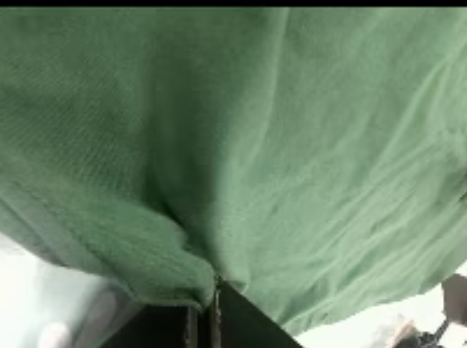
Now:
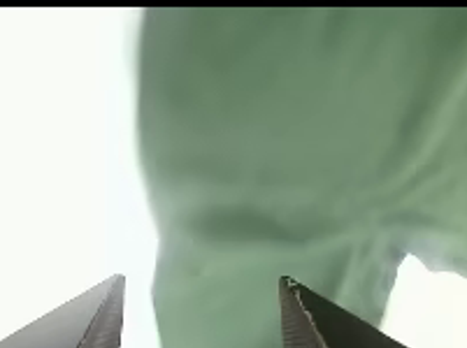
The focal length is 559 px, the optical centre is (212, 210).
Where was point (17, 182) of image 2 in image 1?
out of view
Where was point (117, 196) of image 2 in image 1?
out of view
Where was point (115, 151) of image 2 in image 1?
out of view
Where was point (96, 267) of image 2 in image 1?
out of view
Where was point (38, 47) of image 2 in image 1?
out of view
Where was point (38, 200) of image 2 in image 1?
out of view
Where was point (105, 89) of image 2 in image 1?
out of view
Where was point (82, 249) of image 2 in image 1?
out of view
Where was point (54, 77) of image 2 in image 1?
out of view
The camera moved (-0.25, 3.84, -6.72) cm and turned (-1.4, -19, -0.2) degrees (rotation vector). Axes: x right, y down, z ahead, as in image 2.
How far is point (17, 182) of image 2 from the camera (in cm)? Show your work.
Match in image 1: out of view, so can't triangulate
Depth by eye: about 20.4 cm
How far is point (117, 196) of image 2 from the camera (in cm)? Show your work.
Match in image 1: out of view, so can't triangulate
Depth by eye: about 23.0 cm
